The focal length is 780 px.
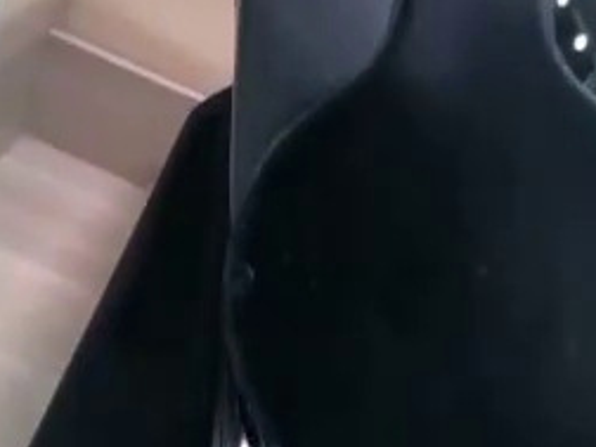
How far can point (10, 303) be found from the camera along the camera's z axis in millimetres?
743

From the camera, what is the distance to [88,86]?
0.872 m

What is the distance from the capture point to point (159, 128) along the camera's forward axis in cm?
88.6

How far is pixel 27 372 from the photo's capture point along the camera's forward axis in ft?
2.278

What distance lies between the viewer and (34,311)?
0.744 m

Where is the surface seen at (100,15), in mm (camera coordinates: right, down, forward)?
(-221, -234, 851)

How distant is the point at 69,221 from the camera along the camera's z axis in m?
0.846

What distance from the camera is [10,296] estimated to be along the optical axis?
2.462ft

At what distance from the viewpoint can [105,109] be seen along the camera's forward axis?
88.4 centimetres

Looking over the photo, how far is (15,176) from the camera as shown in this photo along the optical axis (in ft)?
2.856

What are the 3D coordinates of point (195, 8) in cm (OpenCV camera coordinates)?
(-11.2, -23.7, 83.5)
